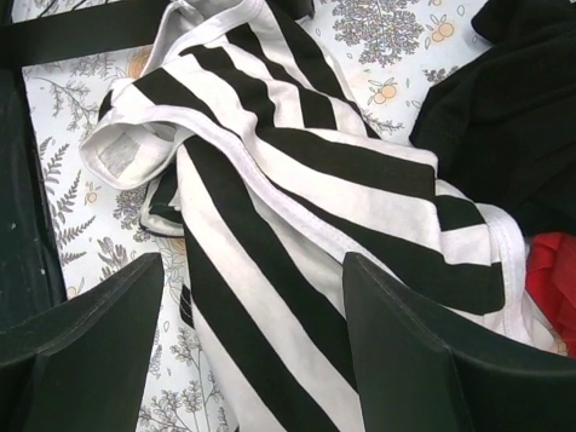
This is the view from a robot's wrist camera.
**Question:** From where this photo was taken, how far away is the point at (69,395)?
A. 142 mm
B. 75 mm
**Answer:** B

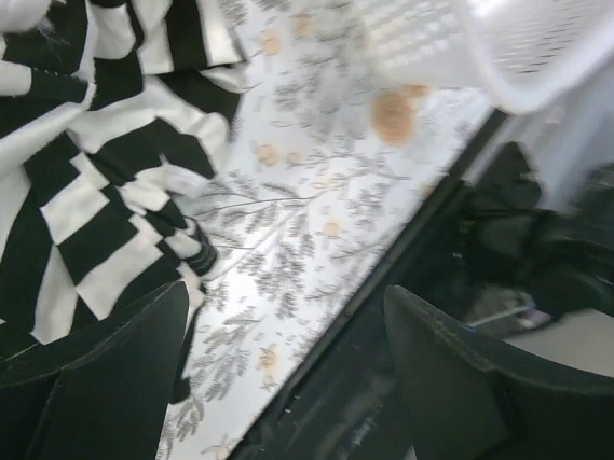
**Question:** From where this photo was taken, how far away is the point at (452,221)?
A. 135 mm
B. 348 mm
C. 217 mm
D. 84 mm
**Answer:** B

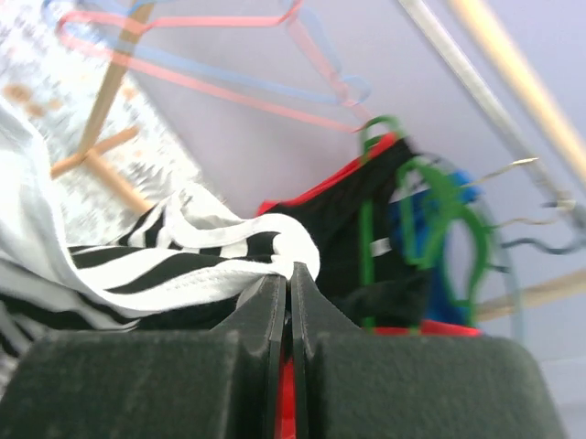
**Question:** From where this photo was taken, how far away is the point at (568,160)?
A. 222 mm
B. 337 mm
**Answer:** B

